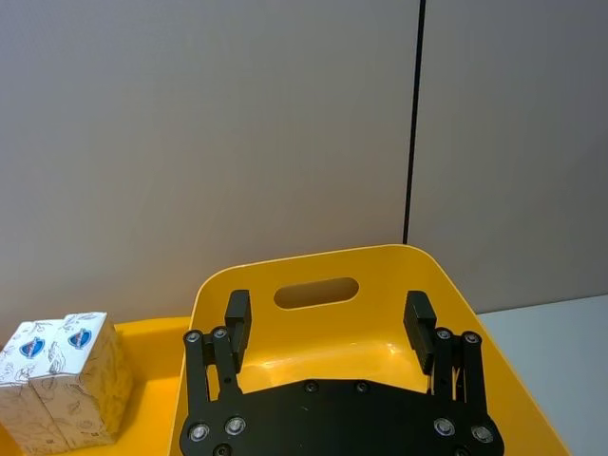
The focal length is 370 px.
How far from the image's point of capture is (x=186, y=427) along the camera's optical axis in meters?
0.112

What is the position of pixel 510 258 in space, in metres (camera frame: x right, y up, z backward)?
(0.210, -0.032, -0.379)

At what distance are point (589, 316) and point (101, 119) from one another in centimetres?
50.8

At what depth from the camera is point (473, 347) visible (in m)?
0.142

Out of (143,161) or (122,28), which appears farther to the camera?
(143,161)

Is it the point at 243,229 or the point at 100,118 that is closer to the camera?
the point at 100,118

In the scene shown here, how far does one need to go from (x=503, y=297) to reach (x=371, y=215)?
0.201 metres

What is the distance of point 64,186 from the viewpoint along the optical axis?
28.2cm

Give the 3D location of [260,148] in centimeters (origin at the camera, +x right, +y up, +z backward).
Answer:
(-3.4, 6.0, -28.4)

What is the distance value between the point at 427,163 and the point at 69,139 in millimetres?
272

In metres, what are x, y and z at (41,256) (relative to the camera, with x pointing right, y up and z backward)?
(-0.224, -0.024, -0.313)

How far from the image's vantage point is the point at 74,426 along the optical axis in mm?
295

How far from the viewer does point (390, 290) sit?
1.186 feet

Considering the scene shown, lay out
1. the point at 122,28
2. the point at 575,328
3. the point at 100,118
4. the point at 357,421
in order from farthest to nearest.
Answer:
the point at 575,328, the point at 100,118, the point at 122,28, the point at 357,421

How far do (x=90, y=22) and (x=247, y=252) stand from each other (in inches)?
7.87

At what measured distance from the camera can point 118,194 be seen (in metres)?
0.291

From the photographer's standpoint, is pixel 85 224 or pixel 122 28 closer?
pixel 122 28

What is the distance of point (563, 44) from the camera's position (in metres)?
0.265

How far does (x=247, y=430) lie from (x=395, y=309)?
282mm

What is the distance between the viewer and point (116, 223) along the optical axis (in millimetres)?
305

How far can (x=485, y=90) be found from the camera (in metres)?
0.278

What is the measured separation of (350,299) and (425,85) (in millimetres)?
201

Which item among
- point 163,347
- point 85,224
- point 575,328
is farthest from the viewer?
point 575,328
